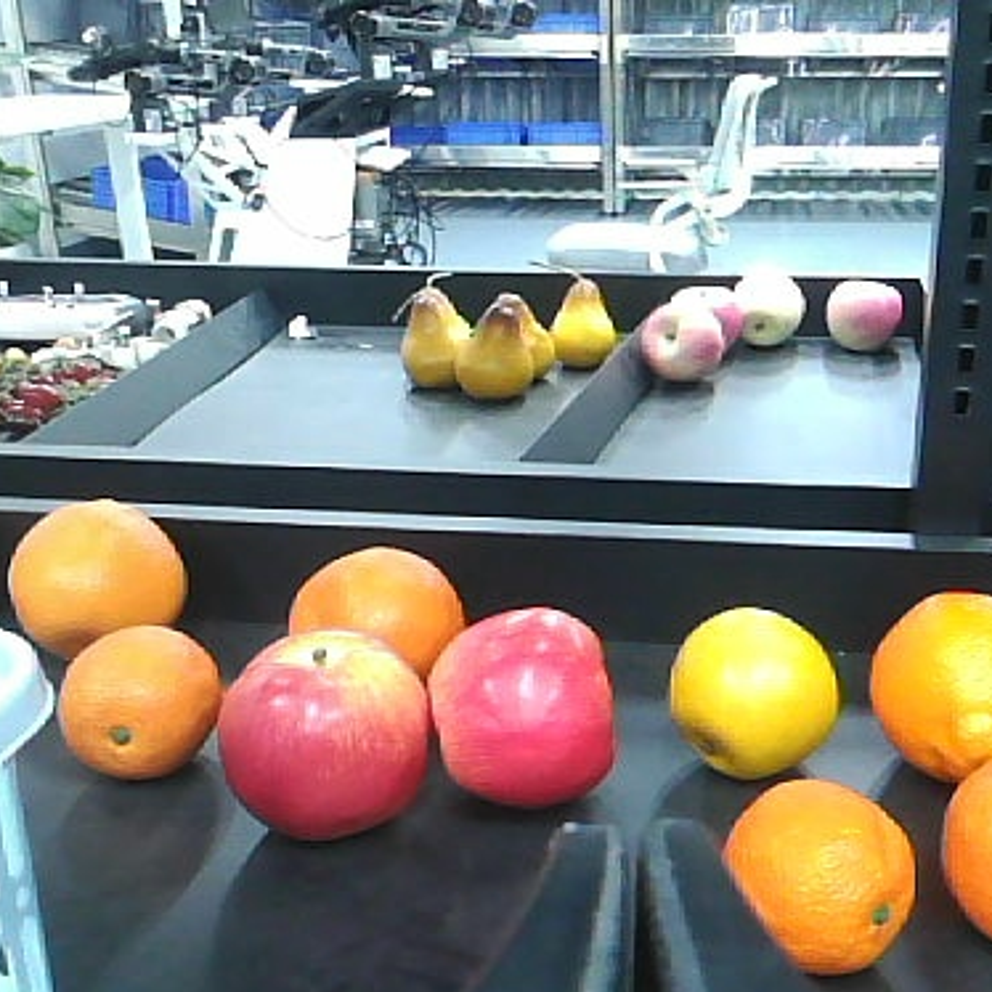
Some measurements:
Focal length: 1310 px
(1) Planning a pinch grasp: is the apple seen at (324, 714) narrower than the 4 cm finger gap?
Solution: No
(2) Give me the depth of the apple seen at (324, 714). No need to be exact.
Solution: Somewhere near 57 cm.
